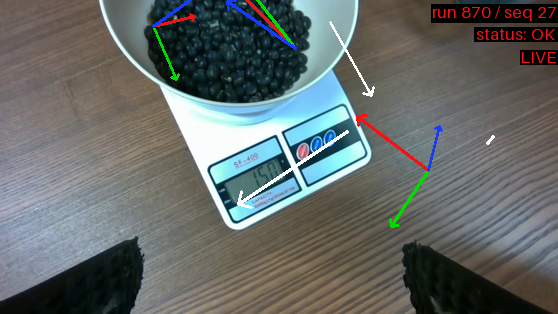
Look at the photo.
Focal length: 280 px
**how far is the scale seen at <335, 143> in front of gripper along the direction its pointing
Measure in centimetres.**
Estimated 17.6 centimeters.

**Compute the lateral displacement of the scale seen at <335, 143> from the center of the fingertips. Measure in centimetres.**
Something like 5.3 centimeters to the right.

